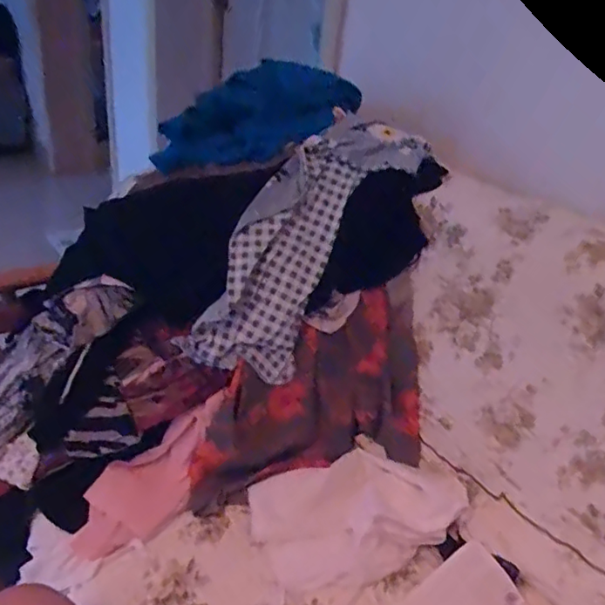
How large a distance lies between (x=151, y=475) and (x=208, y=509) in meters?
0.09

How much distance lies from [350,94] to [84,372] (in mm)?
684

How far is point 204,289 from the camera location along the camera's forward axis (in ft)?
2.71

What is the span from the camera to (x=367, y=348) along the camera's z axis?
920mm

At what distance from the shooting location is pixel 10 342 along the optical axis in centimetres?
87.3

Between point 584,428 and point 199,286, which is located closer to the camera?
point 584,428

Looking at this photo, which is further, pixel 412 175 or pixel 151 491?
pixel 412 175

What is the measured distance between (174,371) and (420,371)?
0.38 m

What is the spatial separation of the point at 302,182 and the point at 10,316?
0.58 metres

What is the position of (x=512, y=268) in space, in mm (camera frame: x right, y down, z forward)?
(300, -49, 795)

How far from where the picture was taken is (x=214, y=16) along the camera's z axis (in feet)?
6.39

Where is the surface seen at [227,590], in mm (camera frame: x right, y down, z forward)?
(-95, 365, 704)

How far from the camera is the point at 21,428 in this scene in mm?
769

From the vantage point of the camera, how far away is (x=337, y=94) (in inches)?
40.06

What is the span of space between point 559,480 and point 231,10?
1961 millimetres

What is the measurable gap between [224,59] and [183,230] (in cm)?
156.0

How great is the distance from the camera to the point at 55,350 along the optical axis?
783mm

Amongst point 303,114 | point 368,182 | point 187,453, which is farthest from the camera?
point 303,114

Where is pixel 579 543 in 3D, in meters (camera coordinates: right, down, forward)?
(0.356, 0.310, 0.714)

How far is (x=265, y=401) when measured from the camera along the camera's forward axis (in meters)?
0.89

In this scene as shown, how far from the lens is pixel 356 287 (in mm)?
885

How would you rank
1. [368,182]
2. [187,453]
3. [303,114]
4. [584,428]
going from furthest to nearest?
[303,114], [368,182], [187,453], [584,428]

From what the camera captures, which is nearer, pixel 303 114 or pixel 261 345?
pixel 261 345
